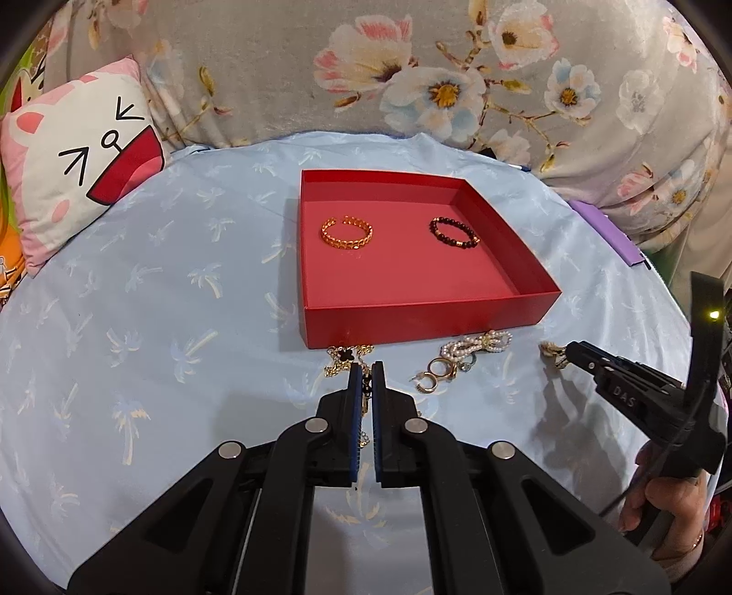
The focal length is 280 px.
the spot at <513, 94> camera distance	42.4cm
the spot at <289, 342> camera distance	21.8cm
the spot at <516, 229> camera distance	40.7cm
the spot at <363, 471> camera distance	15.7cm
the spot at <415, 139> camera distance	52.0cm
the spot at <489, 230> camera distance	34.1cm
